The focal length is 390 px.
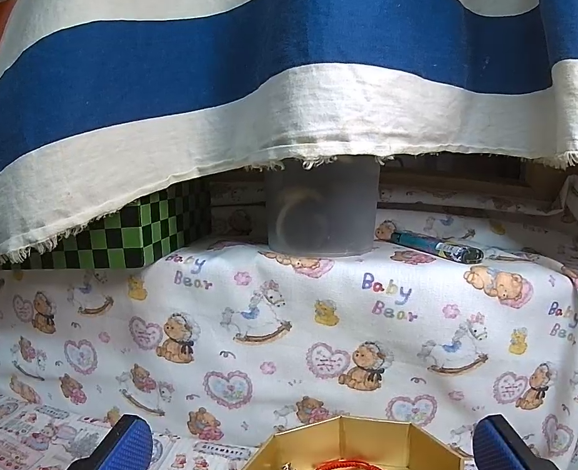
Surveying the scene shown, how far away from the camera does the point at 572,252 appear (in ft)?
0.92

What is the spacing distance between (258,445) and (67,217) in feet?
0.68

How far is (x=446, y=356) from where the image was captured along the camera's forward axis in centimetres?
21.8

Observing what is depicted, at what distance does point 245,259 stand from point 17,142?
0.516 feet

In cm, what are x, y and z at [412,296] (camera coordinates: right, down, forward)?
(7.3, 3.5, 21.7)

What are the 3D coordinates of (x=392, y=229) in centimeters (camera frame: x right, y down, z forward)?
(8.8, -0.6, 32.1)

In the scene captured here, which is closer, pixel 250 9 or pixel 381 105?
pixel 381 105

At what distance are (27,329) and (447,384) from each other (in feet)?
1.13

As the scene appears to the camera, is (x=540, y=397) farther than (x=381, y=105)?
Yes

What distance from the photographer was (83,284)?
25.9 cm

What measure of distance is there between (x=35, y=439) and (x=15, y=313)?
0.11 meters

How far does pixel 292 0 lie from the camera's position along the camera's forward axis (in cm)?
17.1

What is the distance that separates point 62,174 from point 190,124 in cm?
8.5

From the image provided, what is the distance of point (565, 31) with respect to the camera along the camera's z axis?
0.458 feet

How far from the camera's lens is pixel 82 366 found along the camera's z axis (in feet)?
0.89

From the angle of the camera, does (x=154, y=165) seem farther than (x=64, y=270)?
No

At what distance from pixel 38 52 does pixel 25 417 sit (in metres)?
0.29

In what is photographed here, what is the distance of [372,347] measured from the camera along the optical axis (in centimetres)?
23.3

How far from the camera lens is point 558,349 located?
0.690 ft

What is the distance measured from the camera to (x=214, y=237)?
32.2cm

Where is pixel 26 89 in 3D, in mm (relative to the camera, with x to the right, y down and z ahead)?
(-139, -85, 160)

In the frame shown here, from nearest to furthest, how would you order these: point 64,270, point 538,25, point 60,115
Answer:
point 60,115 < point 538,25 < point 64,270

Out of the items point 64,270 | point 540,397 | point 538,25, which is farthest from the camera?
point 64,270
